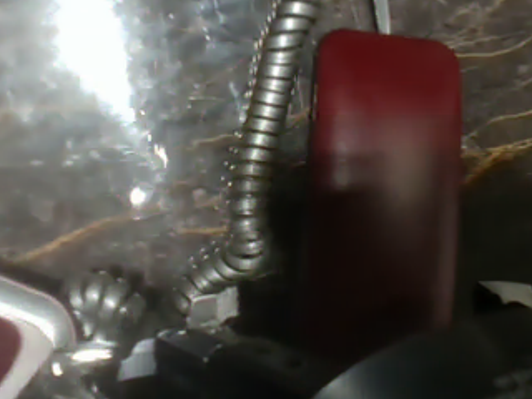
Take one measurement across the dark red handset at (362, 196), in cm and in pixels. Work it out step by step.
True span ≈ 4.7 cm
Edges: (311, 193), (457, 203)
Span in the image = √((457 − 311)² + (203 − 193)²) = 146 px
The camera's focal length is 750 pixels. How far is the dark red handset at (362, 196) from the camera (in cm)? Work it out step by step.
Depth = focal length × true span ÷ span in the image = 750 × 4.7 ÷ 146 = 24.1 cm
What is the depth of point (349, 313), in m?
0.23
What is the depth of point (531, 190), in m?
0.27
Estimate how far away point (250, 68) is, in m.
0.26
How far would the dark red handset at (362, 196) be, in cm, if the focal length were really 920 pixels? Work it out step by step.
Depth = focal length × true span ÷ span in the image = 920 × 4.7 ÷ 146 = 29.6 cm
